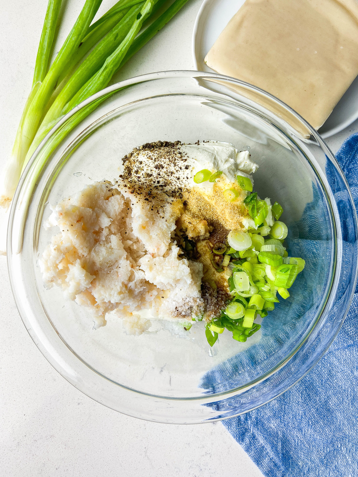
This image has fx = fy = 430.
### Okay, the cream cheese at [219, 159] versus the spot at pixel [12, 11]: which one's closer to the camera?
That would be the cream cheese at [219, 159].

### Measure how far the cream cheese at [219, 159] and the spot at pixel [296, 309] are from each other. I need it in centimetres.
The distance is about 12.3 centimetres.

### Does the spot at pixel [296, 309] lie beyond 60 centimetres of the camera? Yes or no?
no

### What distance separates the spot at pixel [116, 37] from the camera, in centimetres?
31.9 centimetres from the camera.

